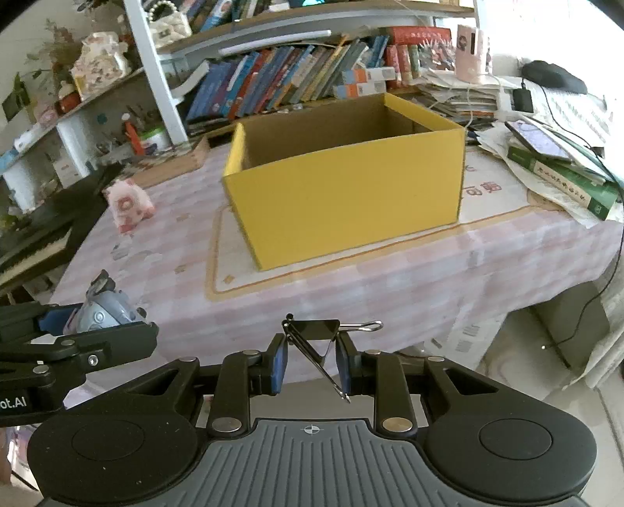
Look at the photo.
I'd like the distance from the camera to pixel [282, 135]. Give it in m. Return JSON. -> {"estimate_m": 0.412}
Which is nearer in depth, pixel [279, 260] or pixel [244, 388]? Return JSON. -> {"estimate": "pixel [244, 388]"}
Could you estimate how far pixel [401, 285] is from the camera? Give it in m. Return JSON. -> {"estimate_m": 0.299}
